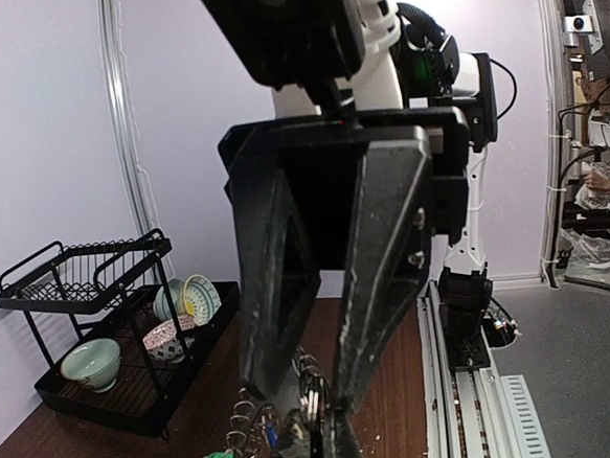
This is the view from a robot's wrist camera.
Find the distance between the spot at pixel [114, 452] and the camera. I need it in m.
Its depth is about 0.407m.
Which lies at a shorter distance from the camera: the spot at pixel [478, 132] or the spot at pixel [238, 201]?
The spot at pixel [238, 201] is nearer the lens.
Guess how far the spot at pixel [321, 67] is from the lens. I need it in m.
Estimated at 0.092m.
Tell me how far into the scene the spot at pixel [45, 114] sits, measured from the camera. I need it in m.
0.592m.
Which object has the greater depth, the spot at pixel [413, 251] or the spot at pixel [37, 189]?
It's the spot at pixel [37, 189].
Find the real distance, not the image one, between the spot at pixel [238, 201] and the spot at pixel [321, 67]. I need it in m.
Looks like 0.051m.
